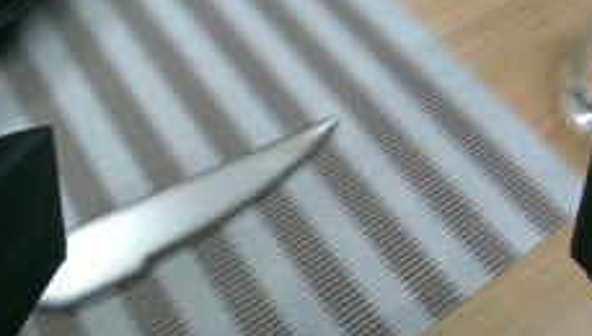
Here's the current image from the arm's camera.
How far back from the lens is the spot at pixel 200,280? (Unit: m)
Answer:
The camera is 0.157 meters from the spot at pixel 200,280.
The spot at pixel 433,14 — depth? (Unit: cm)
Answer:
Maybe 21.7 centimeters.
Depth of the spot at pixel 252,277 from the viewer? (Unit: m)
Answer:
The depth is 0.158 meters.
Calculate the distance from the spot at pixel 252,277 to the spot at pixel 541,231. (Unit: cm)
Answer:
Straight line: 8.8 centimeters.
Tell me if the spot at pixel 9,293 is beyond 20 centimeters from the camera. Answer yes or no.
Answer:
no
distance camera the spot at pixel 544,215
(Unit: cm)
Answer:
Around 17.7 centimeters.
